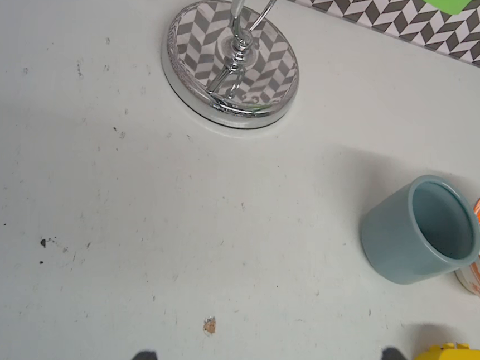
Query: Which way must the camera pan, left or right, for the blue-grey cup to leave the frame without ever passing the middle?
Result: Left.
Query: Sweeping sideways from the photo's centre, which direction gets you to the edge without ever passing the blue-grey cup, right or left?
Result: Left.
